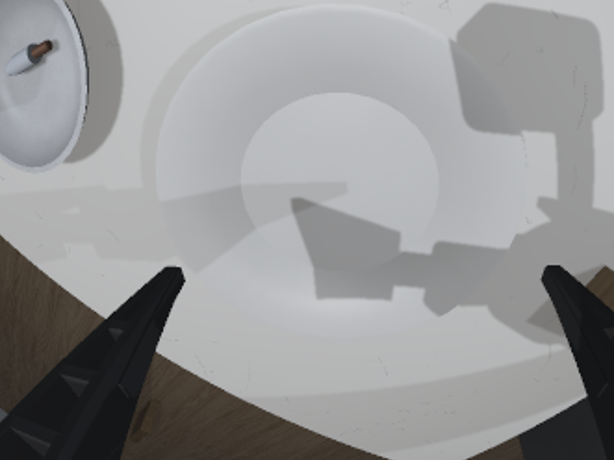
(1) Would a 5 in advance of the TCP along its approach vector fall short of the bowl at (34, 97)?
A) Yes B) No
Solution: B)
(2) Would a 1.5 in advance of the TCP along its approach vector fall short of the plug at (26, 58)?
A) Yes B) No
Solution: A)
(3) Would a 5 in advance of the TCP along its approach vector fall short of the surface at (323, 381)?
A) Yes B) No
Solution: B)
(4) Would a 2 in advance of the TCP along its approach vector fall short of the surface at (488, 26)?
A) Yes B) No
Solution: A)
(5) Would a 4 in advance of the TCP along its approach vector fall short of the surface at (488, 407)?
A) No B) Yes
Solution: A)
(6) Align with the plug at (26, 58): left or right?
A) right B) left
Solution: B)
